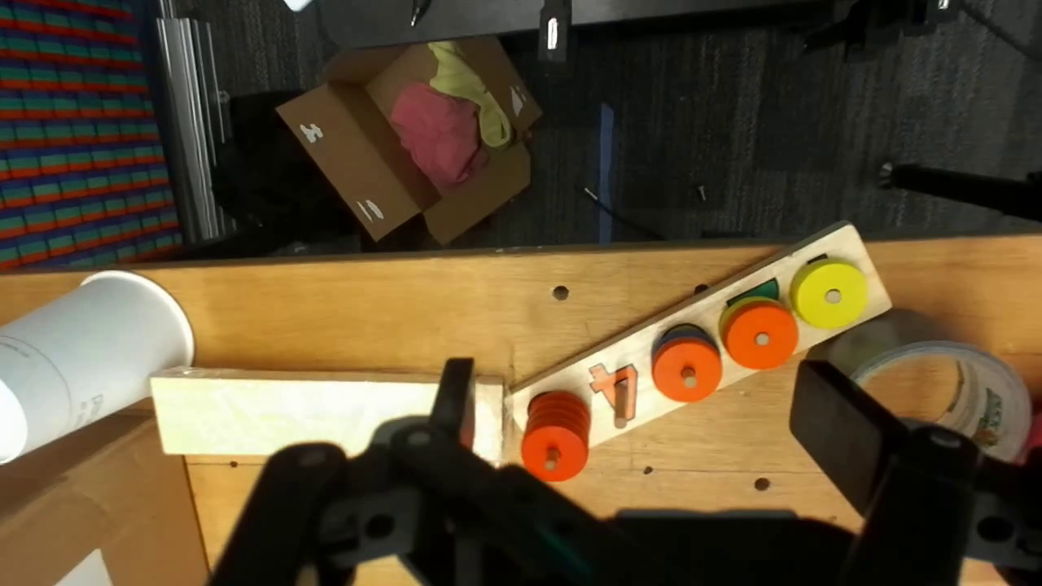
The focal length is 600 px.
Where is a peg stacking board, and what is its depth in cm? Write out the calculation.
Position in the image: (808, 294)
Endpoints: (522, 442), (871, 262)
Span in pixels = sqrt((871 - 522)^2 + (442 - 262)^2) = 393 px
Real span: about 20.4 cm
Distance = focal length * real span / span in pixels = 600 * 20.4 / 393 = 31.1 cm
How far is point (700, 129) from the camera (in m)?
1.156
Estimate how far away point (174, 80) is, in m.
1.174
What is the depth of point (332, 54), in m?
1.205
